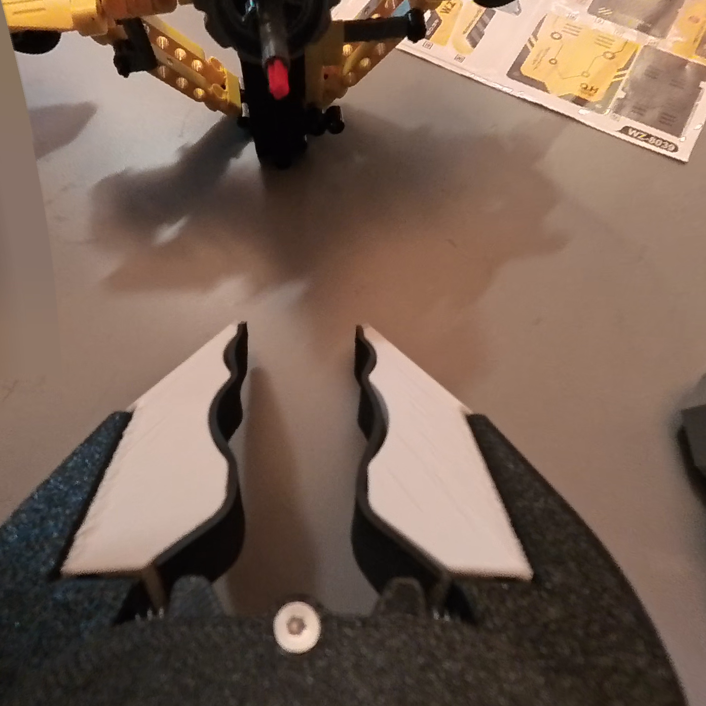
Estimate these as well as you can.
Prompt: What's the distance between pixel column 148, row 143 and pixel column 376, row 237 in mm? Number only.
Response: 121

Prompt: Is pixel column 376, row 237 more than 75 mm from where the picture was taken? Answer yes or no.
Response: yes

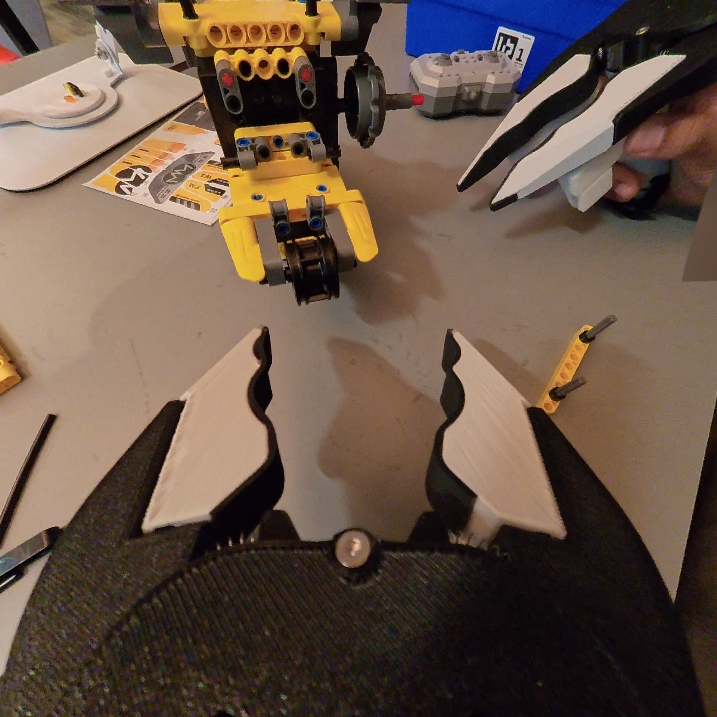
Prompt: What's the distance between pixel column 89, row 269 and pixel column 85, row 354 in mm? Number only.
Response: 74

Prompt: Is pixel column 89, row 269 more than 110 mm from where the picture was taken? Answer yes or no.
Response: yes

